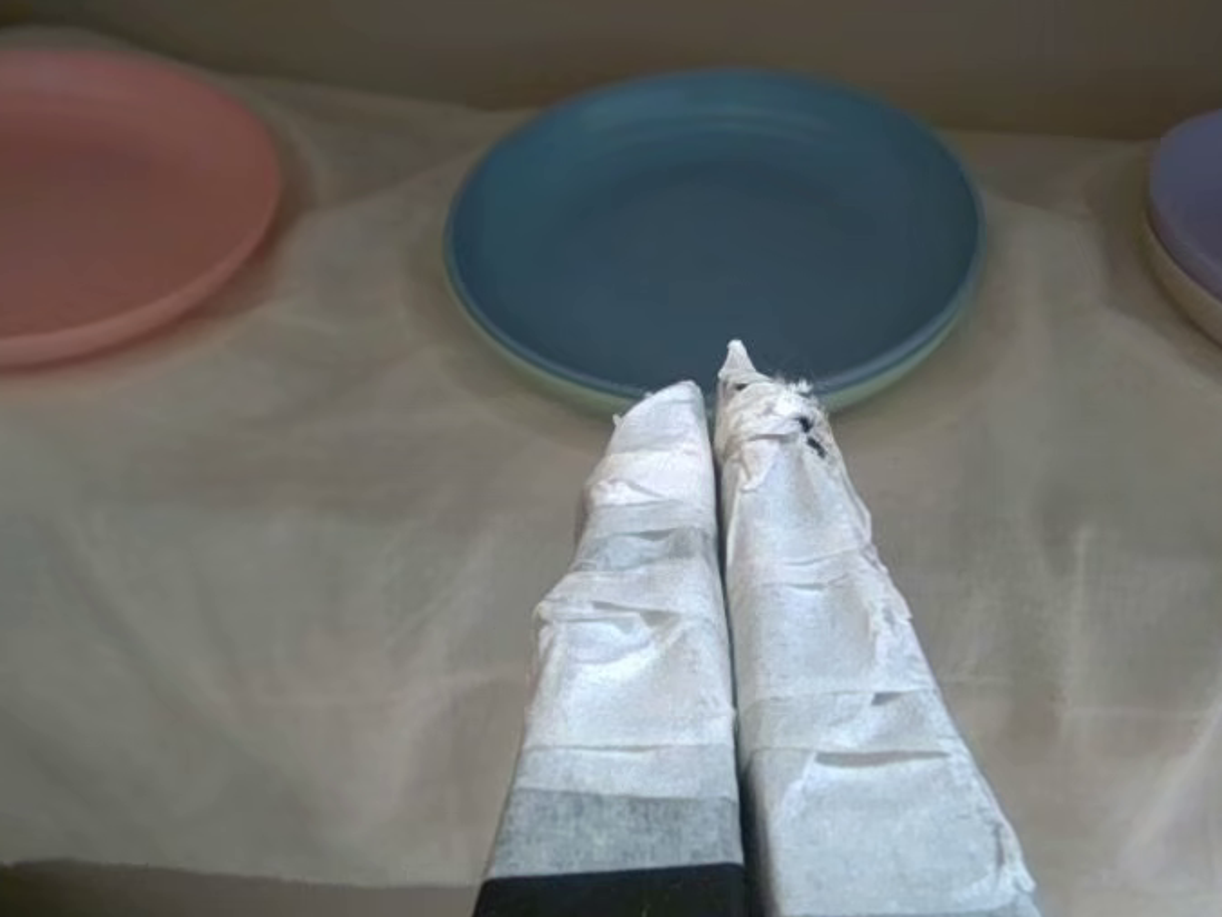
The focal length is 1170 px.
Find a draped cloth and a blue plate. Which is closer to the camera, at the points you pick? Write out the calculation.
Draped cloth: at (178, 617), depth ≈ 35.7 cm
Blue plate: at (711, 225), depth ≈ 43.2 cm
Depths: 35.7 < 43.2
Answer: draped cloth
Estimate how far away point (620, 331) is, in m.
0.388
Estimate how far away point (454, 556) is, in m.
0.352
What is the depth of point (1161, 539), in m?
0.363
